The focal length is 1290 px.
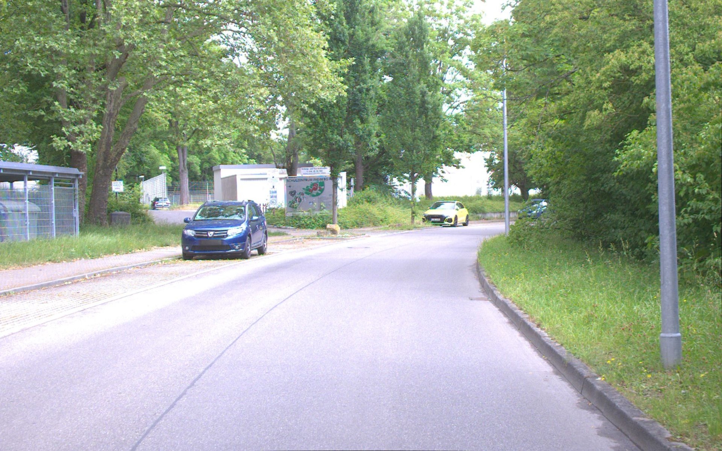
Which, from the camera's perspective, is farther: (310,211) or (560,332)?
(310,211)

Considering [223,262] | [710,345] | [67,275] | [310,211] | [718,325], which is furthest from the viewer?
[310,211]

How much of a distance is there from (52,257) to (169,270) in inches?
136

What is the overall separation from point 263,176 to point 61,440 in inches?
2711

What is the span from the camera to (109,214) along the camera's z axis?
163ft

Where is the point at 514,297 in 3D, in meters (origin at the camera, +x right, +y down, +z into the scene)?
(2.32, 1.12, 19.10)

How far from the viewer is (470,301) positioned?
66.2 ft

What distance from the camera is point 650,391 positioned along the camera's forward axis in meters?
9.67

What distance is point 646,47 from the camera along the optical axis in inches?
786

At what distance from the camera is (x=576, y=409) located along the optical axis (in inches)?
390

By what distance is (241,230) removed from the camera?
107 ft

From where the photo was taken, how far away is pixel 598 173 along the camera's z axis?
30.5 meters

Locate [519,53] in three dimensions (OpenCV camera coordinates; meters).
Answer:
(3.09, -3.20, 24.80)

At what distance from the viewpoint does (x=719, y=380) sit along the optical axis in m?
9.59

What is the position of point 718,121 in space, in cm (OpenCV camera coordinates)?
(455, -125, 1630)

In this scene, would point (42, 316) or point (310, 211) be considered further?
point (310, 211)

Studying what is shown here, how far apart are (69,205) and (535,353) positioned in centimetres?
2784

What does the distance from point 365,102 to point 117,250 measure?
737 inches

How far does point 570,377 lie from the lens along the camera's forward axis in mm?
11523

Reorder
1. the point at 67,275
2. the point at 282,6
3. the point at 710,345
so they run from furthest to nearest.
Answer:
the point at 282,6 > the point at 67,275 > the point at 710,345

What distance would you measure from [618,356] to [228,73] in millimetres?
31566

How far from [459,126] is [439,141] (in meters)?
14.3

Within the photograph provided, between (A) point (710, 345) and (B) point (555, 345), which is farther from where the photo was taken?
(B) point (555, 345)
